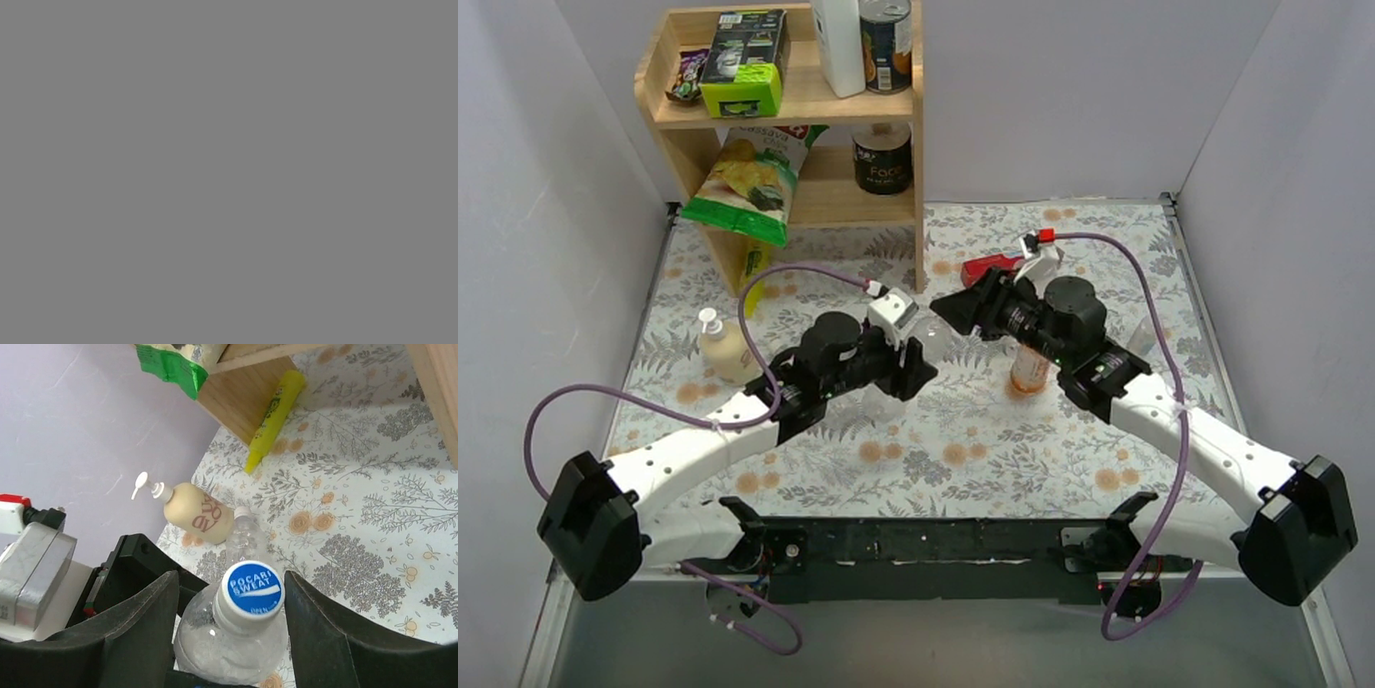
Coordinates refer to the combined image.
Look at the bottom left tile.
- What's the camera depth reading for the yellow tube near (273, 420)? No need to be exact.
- Roughly 59 centimetres
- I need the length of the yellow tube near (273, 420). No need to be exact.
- Roughly 21 centimetres
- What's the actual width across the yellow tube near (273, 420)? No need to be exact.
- Roughly 4 centimetres
